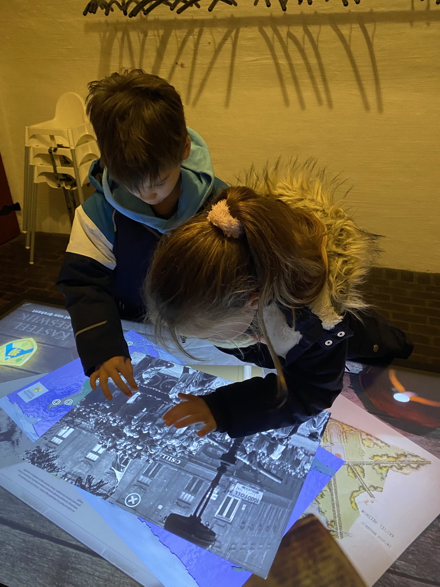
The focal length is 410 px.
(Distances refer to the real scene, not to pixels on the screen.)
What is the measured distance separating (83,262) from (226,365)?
14.9 inches

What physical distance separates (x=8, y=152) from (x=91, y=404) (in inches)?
73.7

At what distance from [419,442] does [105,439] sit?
1.86 feet

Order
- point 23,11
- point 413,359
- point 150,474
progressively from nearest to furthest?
point 150,474
point 413,359
point 23,11

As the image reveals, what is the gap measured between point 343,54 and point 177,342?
1469 millimetres

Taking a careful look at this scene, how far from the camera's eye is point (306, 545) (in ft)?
1.99

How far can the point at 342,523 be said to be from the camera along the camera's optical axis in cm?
63

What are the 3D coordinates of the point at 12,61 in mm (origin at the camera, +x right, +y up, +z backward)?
(-977, 1090, -1950)

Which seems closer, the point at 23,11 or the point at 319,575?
the point at 319,575

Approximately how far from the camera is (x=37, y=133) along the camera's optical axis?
1870 mm

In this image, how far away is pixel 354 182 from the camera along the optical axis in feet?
5.97

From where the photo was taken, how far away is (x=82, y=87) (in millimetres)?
1918

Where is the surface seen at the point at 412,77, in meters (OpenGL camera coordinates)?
(0.73, 0.81, -1.56)

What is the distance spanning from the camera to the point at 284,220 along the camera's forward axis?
20.8 inches

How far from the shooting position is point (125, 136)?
690 millimetres

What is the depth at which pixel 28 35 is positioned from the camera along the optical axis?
1873 mm

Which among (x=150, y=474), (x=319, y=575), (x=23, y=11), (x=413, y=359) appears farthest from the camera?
(x=23, y=11)

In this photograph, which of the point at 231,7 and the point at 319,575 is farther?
the point at 231,7

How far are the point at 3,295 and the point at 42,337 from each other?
3.24ft

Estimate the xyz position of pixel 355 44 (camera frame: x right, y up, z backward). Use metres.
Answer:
(0.51, 0.93, -1.55)

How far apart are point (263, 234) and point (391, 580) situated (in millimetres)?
502

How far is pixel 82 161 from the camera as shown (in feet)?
6.23

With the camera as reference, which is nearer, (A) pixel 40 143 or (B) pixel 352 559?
(B) pixel 352 559
